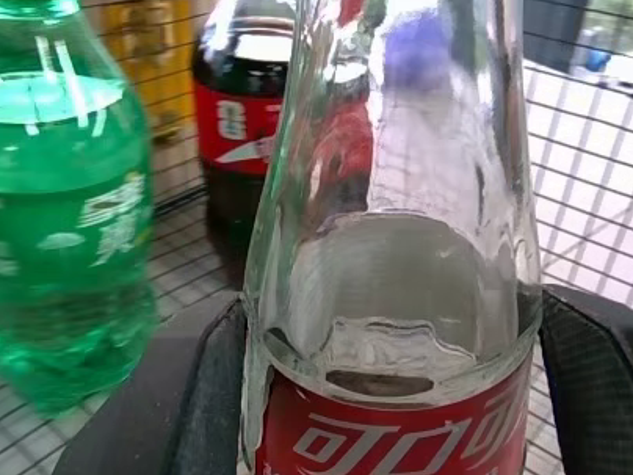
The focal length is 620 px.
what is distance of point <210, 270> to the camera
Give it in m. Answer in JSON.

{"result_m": 0.307}

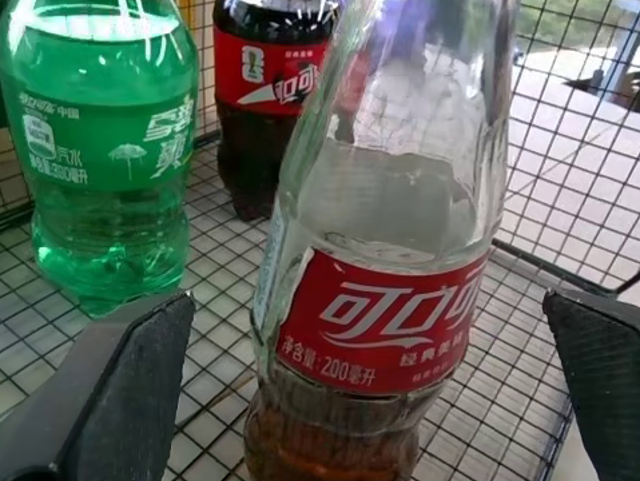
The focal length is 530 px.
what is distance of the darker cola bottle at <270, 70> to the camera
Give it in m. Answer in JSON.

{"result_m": 0.237}

